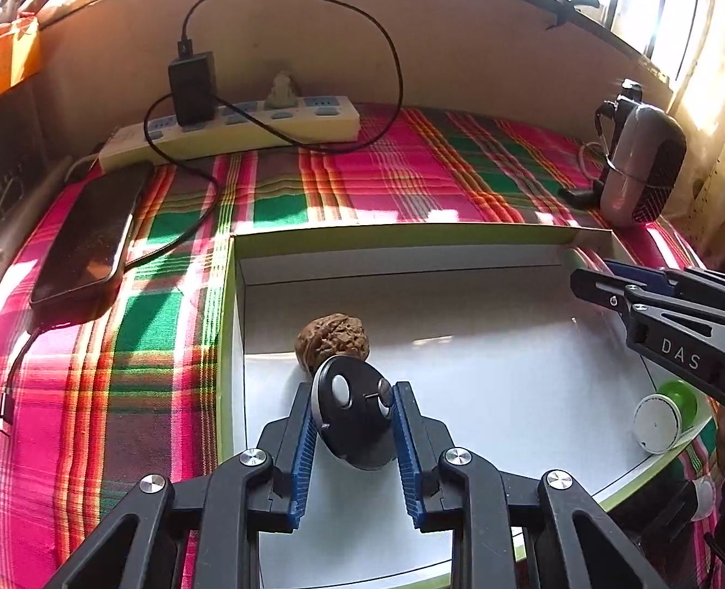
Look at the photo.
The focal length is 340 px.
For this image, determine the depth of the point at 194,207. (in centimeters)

approx. 21.4 cm

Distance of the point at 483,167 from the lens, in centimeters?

approx. 29.3 cm

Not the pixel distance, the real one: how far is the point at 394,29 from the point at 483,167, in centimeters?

approx. 20.7 cm

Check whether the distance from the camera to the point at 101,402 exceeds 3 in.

yes

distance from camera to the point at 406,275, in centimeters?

approx. 18.1 cm

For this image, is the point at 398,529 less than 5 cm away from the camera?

no

